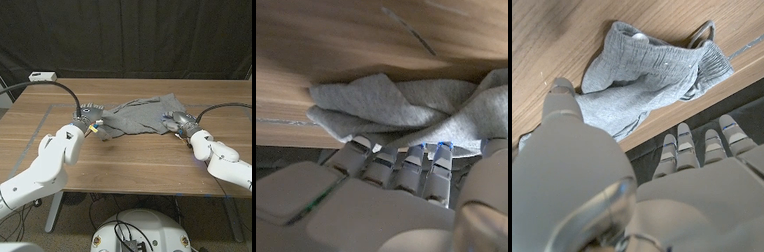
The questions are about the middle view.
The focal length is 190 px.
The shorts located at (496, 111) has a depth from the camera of 0.088m.
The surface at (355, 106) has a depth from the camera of 0.119m.
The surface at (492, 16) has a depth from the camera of 0.072m.
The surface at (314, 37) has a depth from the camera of 0.102m.
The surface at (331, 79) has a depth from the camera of 0.133m.
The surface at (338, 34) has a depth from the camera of 0.097m.
